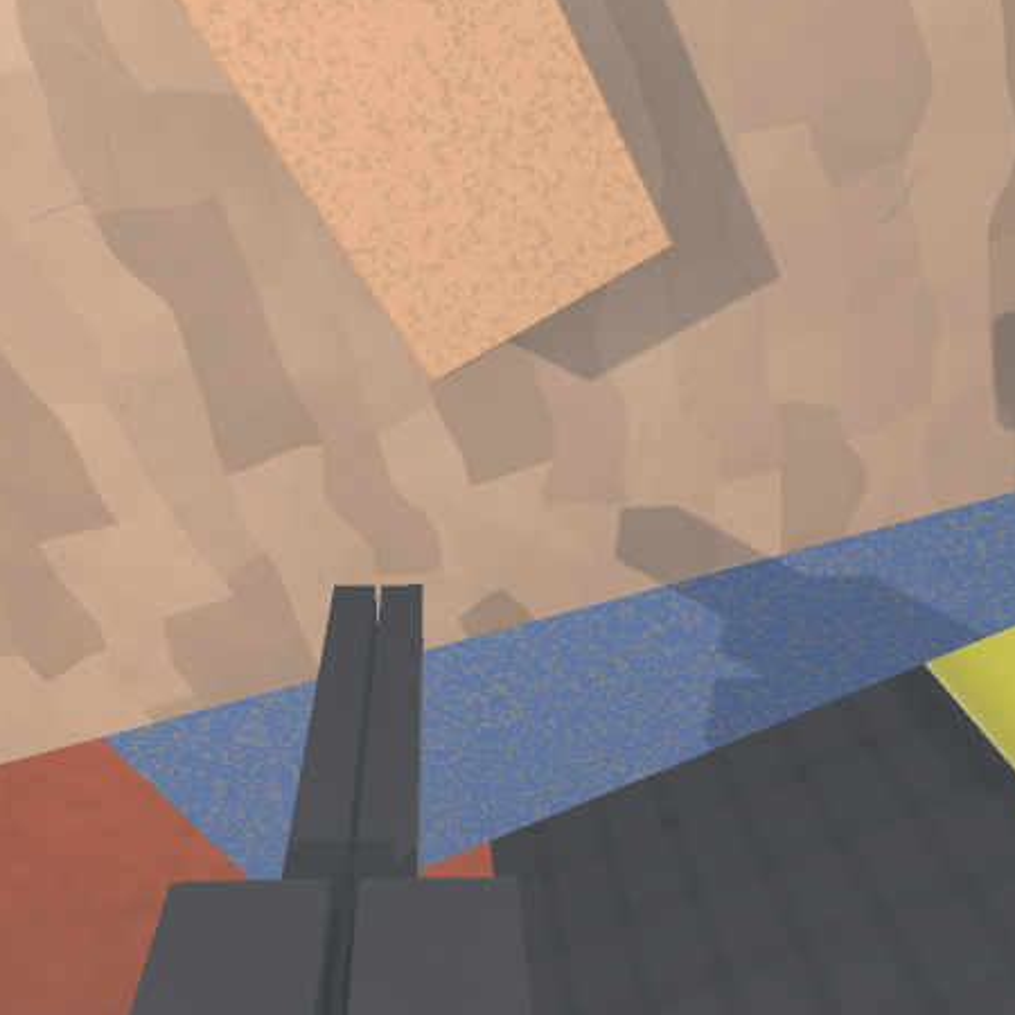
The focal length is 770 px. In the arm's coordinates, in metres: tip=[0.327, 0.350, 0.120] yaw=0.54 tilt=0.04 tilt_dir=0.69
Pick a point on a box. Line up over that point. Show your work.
Box: pixel (407, 55)
Where the gripper would land: (387, 399)
Error right in the picture ~ 0.007 m
Error up in the picture ~ 0.093 m
Picture right, in the arm's axes = (cos(yaw), sin(yaw)) = (cos(0.54), sin(0.54)) = (0.858, 0.514)
Picture up, in the arm's axes = (-sin(yaw), cos(yaw)) = (-0.514, 0.858)
Move = error right * picture right + error up * picture up = 0.007 * (0.858, 0.514) + 0.093 * (-0.514, 0.858) = (-0.042, 0.083) m
Goal = tip + move = (0.327, 0.350) + (-0.042, 0.083) = (0.285, 0.433) m
Distance to move = sqrt((-0.042)**2 + 0.083**2) = 0.093 m
Already lined up (within 0.02 m)? 0.093 >= 0.02, so no
